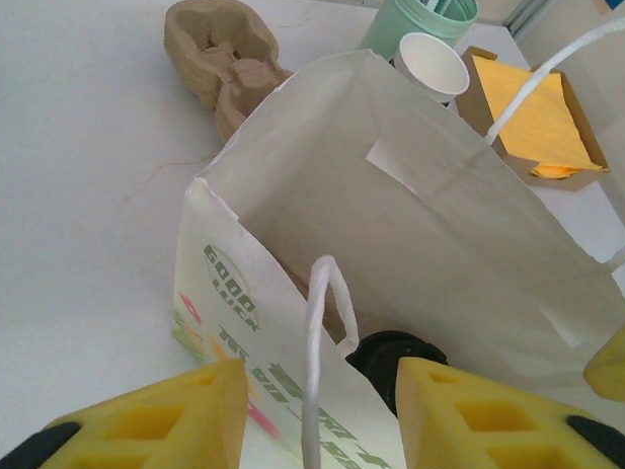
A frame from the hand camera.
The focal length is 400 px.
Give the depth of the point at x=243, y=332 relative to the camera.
6.5 in.

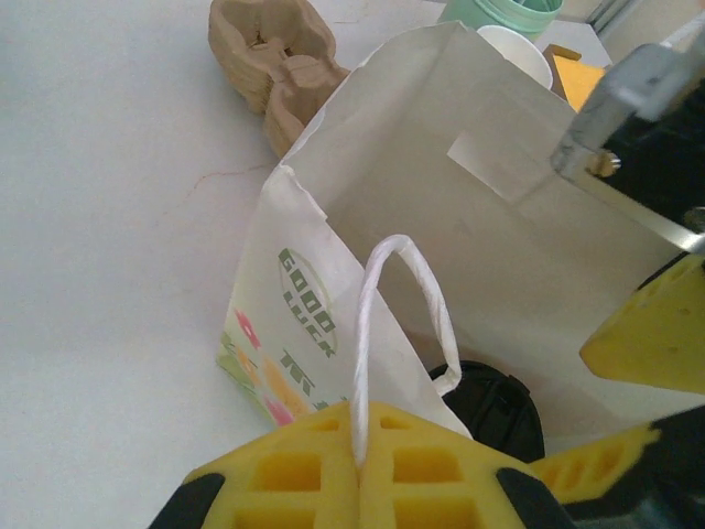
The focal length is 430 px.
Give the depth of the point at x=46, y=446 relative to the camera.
11.1 in.

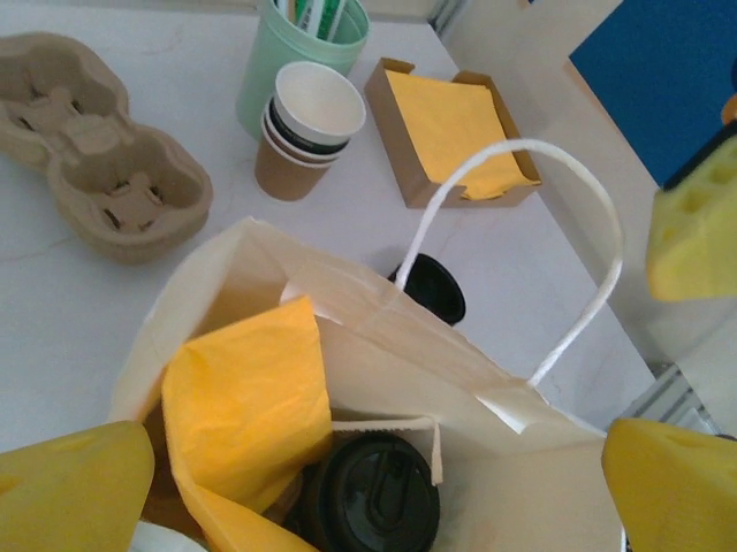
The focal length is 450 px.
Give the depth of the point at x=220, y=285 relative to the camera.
7.7 in.

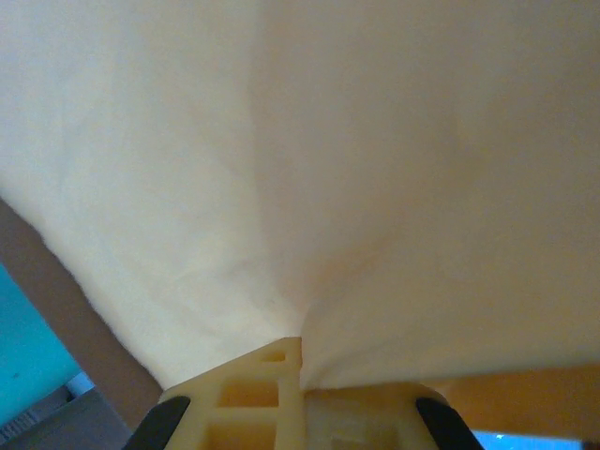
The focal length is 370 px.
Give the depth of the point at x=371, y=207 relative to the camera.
2.6 in.

